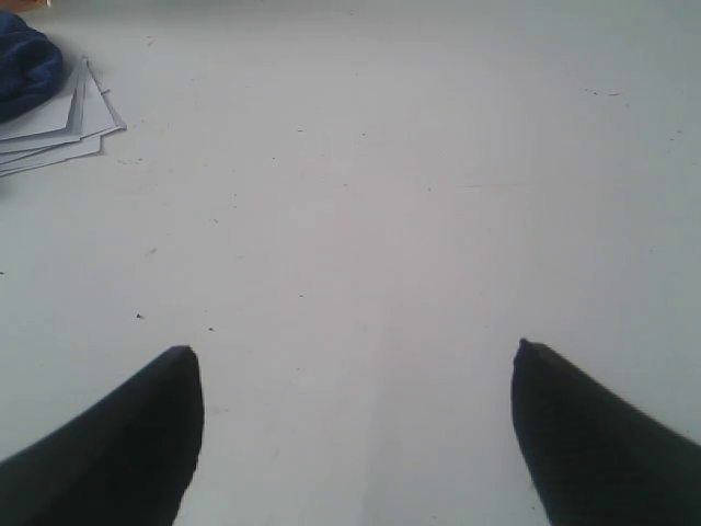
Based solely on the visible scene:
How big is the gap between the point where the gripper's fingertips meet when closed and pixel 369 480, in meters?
0.101

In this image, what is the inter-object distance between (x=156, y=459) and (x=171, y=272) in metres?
0.190

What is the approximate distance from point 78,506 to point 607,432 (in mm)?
74

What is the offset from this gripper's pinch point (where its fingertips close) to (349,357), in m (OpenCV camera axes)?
(-0.001, 0.021, 0.119)

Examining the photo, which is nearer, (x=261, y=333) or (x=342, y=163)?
(x=261, y=333)

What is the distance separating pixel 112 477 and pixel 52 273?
0.751 feet

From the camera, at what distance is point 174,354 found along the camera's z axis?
0.110 meters

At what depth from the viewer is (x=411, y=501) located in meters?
0.197

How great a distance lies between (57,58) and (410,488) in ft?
1.203

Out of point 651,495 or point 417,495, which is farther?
point 417,495

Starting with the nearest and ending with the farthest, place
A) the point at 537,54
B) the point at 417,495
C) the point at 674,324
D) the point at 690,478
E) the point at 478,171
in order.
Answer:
the point at 690,478, the point at 417,495, the point at 674,324, the point at 478,171, the point at 537,54

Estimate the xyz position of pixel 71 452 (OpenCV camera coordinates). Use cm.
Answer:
(-3.9, 3.0, 7.7)

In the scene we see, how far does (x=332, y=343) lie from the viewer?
0.243 m

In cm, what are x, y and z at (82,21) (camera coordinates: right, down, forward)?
(-23.0, -18.8, 47.1)

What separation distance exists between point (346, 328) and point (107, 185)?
175mm

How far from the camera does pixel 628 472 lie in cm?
7.5

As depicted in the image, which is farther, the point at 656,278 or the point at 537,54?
the point at 537,54

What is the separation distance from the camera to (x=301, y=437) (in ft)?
0.702

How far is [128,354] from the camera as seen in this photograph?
24.2 centimetres

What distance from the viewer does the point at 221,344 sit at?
245 mm

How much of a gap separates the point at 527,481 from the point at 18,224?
286mm

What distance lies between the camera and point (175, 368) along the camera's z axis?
0.104 metres

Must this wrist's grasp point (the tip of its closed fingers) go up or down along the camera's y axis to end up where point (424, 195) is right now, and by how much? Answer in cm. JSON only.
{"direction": "up", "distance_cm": 5.7}

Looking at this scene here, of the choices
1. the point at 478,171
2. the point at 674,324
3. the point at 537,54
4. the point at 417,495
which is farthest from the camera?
the point at 537,54

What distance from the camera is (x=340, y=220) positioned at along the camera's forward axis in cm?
29.8

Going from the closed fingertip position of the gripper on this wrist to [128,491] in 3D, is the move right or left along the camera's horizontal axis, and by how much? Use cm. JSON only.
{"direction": "left", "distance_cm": 3.6}

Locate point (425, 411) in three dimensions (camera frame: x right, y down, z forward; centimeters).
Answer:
(3.1, 7.0, 22.1)
